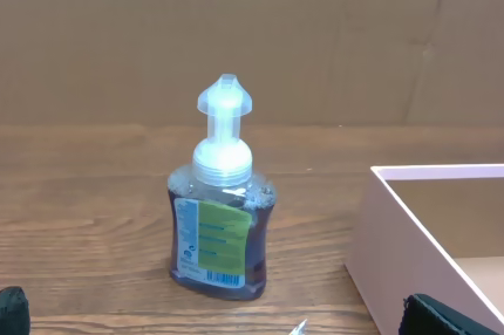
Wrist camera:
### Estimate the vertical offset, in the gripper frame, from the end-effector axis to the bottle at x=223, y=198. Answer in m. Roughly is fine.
0.06 down

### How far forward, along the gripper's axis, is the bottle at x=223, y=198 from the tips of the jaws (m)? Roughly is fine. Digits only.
0.16

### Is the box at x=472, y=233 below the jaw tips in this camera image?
nope

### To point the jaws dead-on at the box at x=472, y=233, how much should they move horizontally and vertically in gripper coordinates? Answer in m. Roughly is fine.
0.23 right; 0.13 down

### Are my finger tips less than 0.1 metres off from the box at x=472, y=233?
nope

